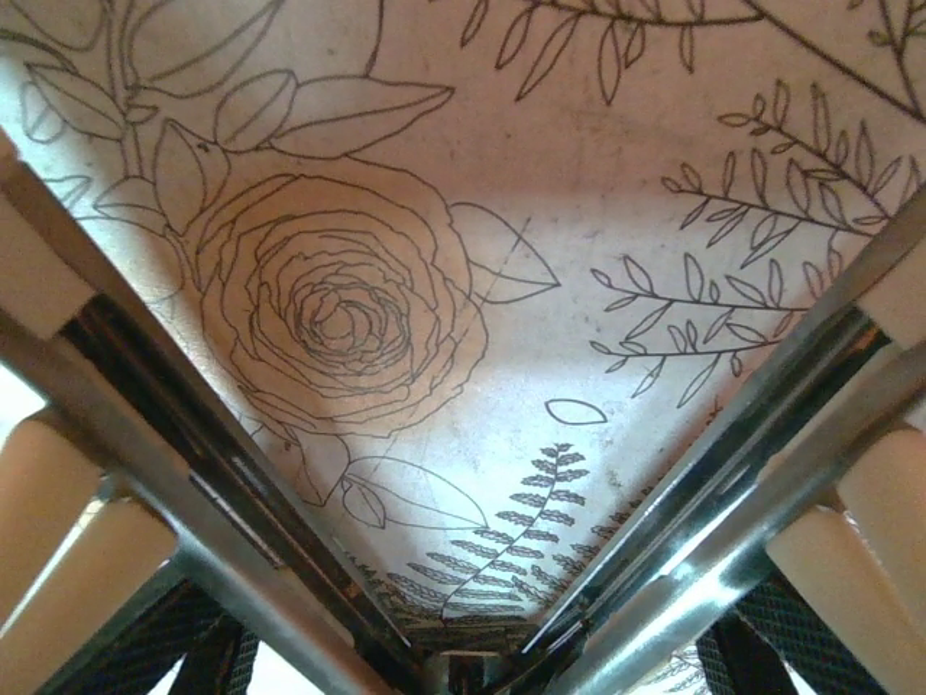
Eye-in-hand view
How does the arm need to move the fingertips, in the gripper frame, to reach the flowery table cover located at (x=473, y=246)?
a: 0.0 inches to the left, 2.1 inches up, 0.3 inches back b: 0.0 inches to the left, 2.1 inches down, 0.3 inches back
a
